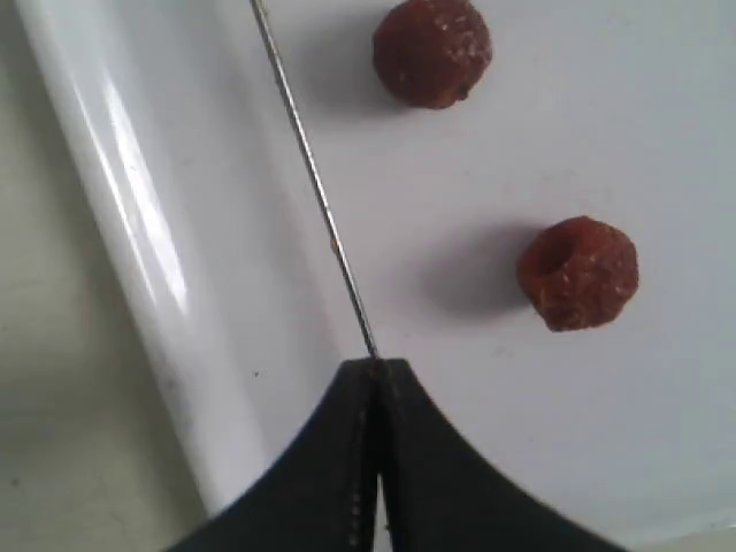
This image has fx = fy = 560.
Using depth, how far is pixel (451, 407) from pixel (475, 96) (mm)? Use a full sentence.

Taking depth into account, pixel (451, 407) and pixel (475, 96) are 89 mm apart.

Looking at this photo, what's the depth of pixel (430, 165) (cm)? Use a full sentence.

Pixel (430, 165) appears at a camera distance of 15.0 cm.

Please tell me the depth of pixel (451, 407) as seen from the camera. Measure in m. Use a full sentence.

Measured from the camera, pixel (451, 407) is 0.168 m away.

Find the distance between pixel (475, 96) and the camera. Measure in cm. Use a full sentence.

Pixel (475, 96) is at a depth of 14.6 cm.

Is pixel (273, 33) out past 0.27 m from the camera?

no

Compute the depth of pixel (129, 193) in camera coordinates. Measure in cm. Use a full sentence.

The z-distance from the camera to pixel (129, 193) is 14.7 cm.

